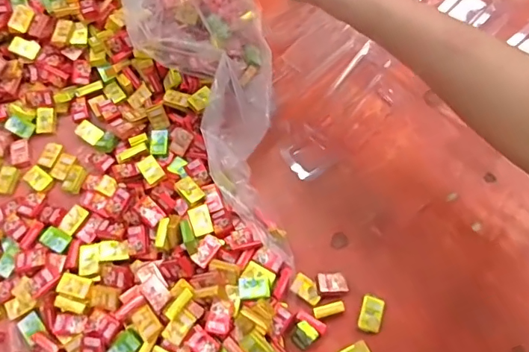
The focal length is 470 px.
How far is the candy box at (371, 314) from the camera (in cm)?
38.6
